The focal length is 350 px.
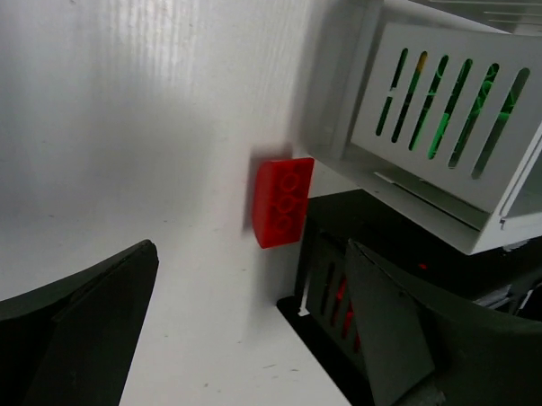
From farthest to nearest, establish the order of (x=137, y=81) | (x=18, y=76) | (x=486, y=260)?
(x=486, y=260)
(x=137, y=81)
(x=18, y=76)

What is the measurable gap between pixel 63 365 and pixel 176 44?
0.154 meters

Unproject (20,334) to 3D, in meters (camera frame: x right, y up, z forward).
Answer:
(-0.048, -0.025, 0.065)

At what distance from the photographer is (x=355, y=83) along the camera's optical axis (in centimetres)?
23.4

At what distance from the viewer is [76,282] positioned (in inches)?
3.64

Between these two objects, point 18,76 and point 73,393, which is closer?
point 73,393

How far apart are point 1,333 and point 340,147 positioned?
8.66 inches

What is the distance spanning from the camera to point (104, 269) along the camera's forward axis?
102mm

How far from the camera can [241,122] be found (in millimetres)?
217

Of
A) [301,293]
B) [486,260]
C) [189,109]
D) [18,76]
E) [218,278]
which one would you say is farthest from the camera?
[301,293]

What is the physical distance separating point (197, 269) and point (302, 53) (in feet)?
0.529

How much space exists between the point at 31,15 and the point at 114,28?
1.28 inches

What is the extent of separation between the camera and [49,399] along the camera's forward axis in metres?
0.076

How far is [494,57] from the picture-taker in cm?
15.4

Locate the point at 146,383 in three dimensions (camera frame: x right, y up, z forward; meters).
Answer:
(-0.101, -0.147, 0.280)

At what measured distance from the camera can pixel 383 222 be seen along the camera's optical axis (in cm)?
25.2

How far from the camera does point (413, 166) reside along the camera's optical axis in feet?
0.641

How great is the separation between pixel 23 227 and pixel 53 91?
0.074m

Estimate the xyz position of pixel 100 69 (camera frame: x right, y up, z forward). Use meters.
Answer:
(-0.082, 0.064, 0.166)

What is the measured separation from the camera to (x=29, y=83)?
0.155m

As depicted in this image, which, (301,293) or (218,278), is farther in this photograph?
(301,293)

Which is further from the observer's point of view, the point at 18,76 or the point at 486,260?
the point at 486,260

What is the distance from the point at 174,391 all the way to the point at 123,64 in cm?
26.8
